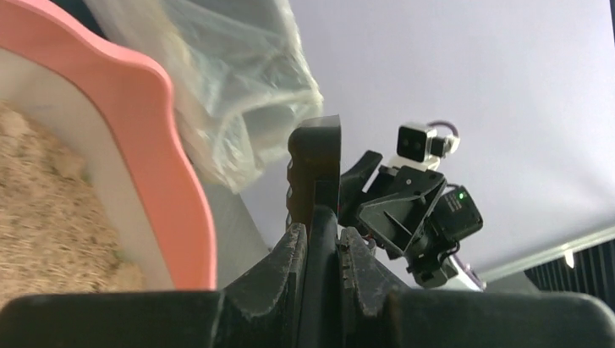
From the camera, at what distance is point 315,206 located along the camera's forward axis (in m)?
0.171

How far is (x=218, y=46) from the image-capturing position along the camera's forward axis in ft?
1.032

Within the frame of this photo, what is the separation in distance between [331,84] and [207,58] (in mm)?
545

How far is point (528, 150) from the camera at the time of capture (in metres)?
0.878

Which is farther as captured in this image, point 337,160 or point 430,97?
point 430,97

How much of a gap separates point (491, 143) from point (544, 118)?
0.450ft

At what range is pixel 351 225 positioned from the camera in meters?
0.400

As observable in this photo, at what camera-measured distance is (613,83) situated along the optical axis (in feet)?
2.715

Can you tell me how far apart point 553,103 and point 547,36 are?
0.510 feet

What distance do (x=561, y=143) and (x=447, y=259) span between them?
0.596 m

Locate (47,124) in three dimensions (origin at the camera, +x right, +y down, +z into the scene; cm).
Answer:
(-22.7, -4.3, 33.1)

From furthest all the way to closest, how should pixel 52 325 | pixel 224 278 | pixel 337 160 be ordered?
pixel 224 278
pixel 337 160
pixel 52 325

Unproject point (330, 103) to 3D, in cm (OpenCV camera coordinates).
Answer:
(5.4, -16.0, 84.4)

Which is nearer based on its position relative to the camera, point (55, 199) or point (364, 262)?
point (364, 262)

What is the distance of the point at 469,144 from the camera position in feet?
2.866

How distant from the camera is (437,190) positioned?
0.398m

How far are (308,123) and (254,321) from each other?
0.513 ft

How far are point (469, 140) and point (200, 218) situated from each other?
75.0 cm

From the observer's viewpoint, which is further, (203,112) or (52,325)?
(203,112)

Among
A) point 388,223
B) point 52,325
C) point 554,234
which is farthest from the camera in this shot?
point 554,234

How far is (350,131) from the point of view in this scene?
865 millimetres

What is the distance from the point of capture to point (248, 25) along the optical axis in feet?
1.052

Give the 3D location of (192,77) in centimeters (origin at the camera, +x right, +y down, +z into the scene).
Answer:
(-9.4, -7.9, 30.7)
